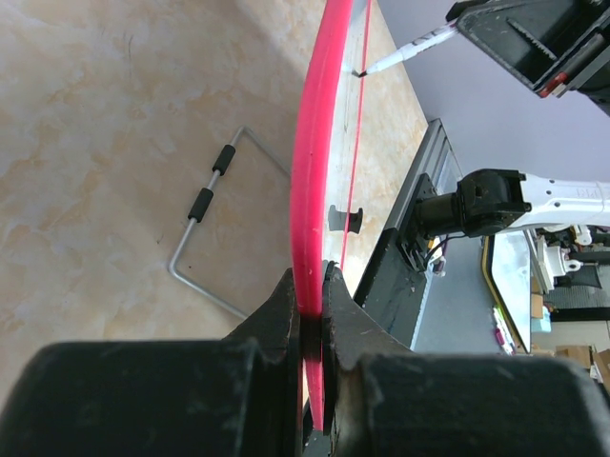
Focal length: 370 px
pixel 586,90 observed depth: 29.9 centimeters
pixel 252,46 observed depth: 36.1 centimeters
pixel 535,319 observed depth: 123.3 centimeters
